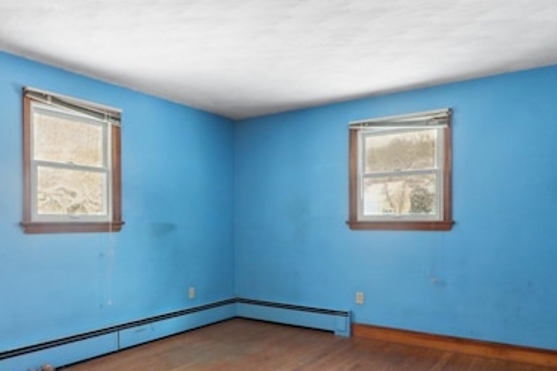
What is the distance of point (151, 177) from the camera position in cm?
425

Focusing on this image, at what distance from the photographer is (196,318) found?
4672mm

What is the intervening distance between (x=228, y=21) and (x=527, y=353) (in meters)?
3.56

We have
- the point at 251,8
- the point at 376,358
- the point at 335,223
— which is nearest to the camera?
the point at 251,8

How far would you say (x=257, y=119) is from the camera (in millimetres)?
5401

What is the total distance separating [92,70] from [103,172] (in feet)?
2.88

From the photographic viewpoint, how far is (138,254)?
4021 mm

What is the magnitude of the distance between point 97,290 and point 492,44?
361 centimetres

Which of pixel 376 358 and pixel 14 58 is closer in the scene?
pixel 14 58

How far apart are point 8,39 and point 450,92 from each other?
12.2ft

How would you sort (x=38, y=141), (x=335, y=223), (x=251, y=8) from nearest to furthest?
1. (x=251, y=8)
2. (x=38, y=141)
3. (x=335, y=223)

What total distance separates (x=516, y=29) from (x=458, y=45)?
361 millimetres

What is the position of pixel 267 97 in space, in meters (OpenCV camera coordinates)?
(-0.14, -0.89, 4.57)

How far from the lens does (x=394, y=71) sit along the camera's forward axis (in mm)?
3927

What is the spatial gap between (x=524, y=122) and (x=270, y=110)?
2.43 meters

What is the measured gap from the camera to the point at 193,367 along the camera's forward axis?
3.40 meters

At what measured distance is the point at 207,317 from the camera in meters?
4.84

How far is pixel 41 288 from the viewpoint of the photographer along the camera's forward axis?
3119 millimetres

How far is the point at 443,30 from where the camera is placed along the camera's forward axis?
3138 mm

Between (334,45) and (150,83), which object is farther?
(150,83)

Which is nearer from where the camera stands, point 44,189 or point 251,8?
point 251,8

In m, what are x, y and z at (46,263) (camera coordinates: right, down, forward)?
(-1.84, 0.61, 3.17)

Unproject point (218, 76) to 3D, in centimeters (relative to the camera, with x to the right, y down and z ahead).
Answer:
(-55, -95, 383)
